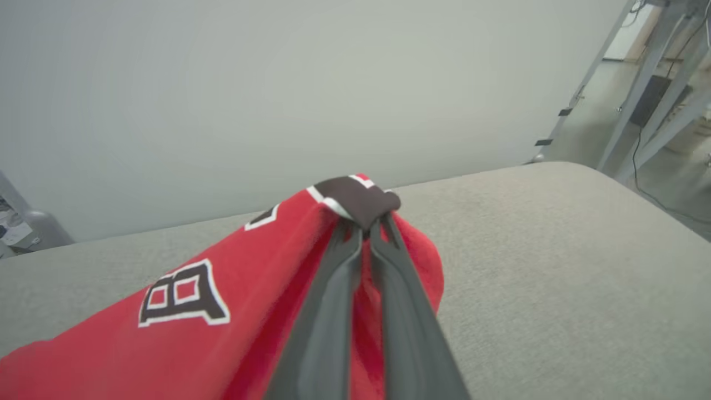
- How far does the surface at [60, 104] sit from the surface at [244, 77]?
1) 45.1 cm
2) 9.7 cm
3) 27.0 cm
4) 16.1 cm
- 3) 27.0 cm
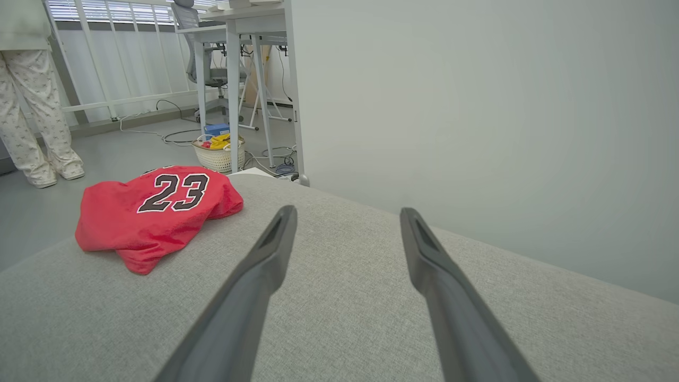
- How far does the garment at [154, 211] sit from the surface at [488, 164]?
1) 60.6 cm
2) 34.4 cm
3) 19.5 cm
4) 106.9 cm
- 1) 60.6 cm
